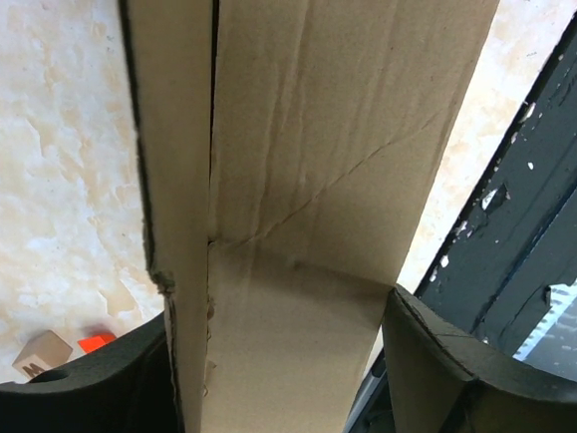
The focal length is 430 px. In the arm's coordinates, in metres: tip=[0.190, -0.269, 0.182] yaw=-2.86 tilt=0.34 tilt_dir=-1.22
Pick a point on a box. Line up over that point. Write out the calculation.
Box: at (291, 154)
Spot straight below the gripper: (296, 295)
Offset right in the image ≈ -0.001 m
Offset up in the image ≈ 0.057 m
Image right, in the arm's axes = (cos(yaw), sin(yaw)) = (cos(-2.86), sin(-2.86)) = (-0.961, -0.278)
Image up, in the arm's axes = (-sin(yaw), cos(yaw)) = (0.278, -0.961)
Move = offset right × image right + offset up × image up = -0.001 × (-0.961, -0.278) + 0.057 × (0.278, -0.961) = (0.017, -0.054) m
Goal = tip + move = (0.190, -0.269) + (0.017, -0.054) = (0.207, -0.323) m
Length of the move = √(0.017² + (-0.054)²) = 0.057 m
Already lined up (within 0.02 m)? 0.057 ≥ 0.02, so no
